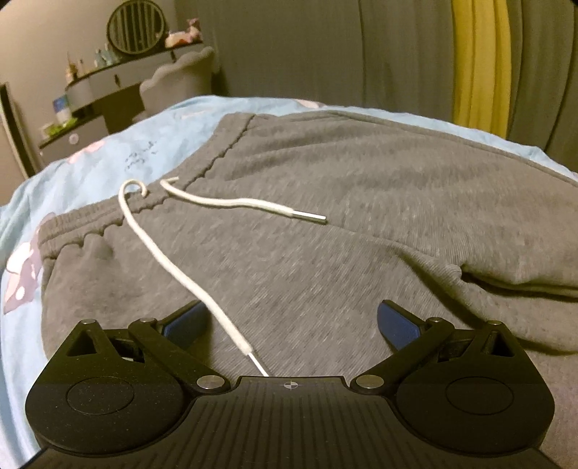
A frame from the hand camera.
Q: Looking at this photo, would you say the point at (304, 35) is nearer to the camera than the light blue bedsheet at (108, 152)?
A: no
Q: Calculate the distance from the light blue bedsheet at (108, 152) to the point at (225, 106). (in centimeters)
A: 26.1 cm
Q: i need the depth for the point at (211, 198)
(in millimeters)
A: 215 mm
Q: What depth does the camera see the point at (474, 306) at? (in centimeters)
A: 12.1 cm
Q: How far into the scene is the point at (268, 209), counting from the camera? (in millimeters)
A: 195 mm
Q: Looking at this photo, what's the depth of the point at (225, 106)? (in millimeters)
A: 519 mm
